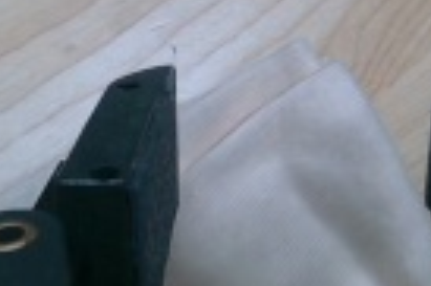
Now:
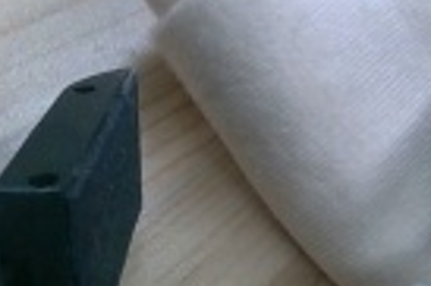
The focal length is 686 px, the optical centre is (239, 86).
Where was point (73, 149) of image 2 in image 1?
on the gripper
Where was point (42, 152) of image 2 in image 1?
on the gripper
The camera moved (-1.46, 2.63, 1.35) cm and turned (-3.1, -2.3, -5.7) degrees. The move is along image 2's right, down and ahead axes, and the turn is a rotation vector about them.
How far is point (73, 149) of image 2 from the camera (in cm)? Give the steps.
Same point in image 1: it moves with the camera, so can't triangulate
Depth ≈ 7.7 cm
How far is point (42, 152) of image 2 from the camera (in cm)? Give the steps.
Same point in image 1: it moves with the camera, so can't triangulate
Depth ≈ 7.7 cm
